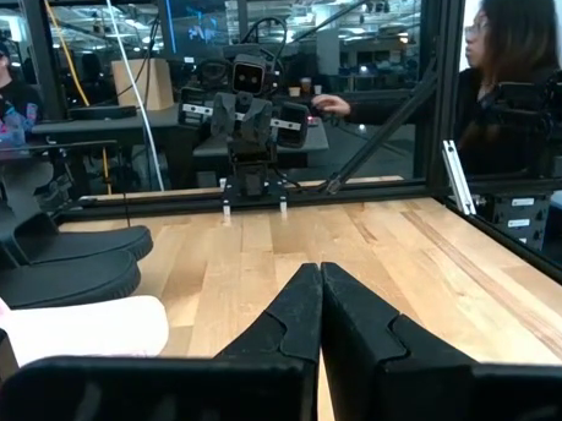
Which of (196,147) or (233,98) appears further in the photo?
(196,147)

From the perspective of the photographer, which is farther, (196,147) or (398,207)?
(196,147)

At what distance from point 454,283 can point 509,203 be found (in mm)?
402

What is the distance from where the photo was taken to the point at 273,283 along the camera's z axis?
49.5cm

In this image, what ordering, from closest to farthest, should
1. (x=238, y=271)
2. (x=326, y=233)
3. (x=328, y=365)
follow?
(x=328, y=365), (x=238, y=271), (x=326, y=233)

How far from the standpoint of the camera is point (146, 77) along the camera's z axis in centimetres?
116.7

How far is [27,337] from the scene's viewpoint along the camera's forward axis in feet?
0.98

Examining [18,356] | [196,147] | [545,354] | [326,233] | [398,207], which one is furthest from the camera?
[196,147]

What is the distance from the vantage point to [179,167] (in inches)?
41.02

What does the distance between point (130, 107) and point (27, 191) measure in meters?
1.41

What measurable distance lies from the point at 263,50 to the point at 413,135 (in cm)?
34.2

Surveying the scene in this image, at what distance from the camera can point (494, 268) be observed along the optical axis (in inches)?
19.71

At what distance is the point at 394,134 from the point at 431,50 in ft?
0.52

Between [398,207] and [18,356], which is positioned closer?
[18,356]

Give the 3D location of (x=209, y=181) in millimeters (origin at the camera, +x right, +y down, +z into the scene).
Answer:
(-187, -76, 1048)

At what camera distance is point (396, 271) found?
1.673ft

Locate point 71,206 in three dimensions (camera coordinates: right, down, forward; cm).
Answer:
(-40.2, -0.8, 75.9)

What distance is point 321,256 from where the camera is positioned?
56.0 centimetres

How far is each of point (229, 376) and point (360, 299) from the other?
0.161ft

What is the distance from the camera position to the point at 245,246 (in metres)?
0.61

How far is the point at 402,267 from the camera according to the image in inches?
20.33

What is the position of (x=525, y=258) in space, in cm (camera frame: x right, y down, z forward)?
(32.9, 6.5, 52.7)

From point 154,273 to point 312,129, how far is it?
842mm
